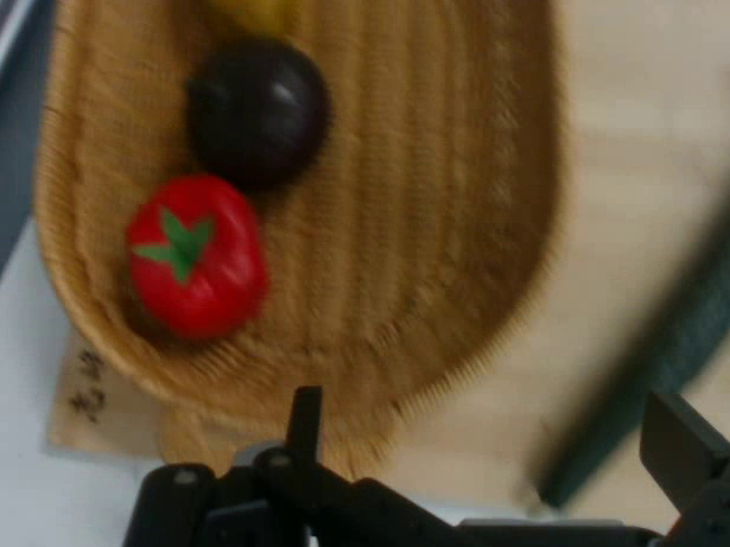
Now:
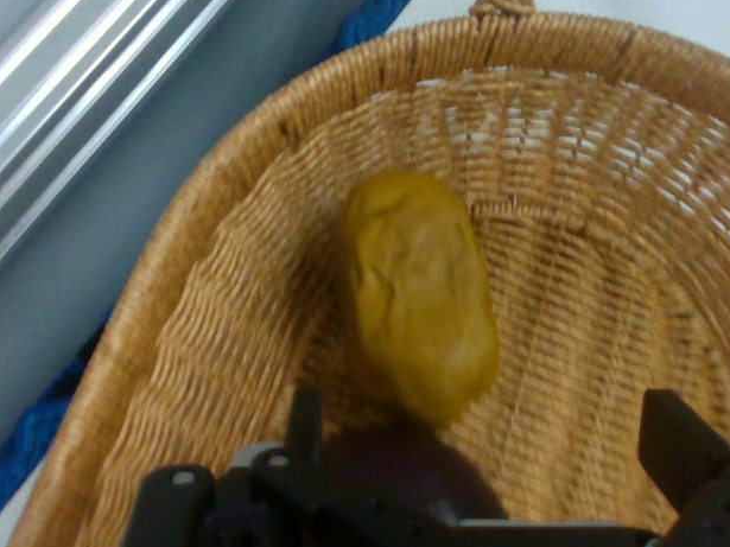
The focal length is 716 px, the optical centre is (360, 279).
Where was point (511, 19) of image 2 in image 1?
out of view
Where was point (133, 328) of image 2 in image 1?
[70, 26]
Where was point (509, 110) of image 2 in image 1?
out of view
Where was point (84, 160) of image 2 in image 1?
[7, 44]
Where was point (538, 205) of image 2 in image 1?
out of view
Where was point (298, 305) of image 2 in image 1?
[175, 33]
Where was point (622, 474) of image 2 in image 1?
[394, 71]
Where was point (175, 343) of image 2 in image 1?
[99, 48]
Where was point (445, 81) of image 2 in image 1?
out of view
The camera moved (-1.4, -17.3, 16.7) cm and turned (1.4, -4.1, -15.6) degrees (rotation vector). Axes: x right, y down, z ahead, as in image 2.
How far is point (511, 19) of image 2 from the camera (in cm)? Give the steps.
In image 1: out of view, so can't triangulate
Estimated depth: about 25.2 cm
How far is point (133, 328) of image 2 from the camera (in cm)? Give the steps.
In image 1: (70, 26)
Lens distortion: small
Corrected for the turn = (70, 26) rotated by (-1.4, 4.1, 15.6) degrees = (203, -9)
Shift in y = -9 - 328 = -337 px
Pixels from centre = -9 - 279 = -288 px
Depth = (focal length * move down - pixels from centre * move ahead) / shift = (716 * (-17.3) - (-288) * 16.7) / (-337) = (-12386.8 - (-4809.6)) / (-337) = -7577.2 / (-337) = 22.5 cm
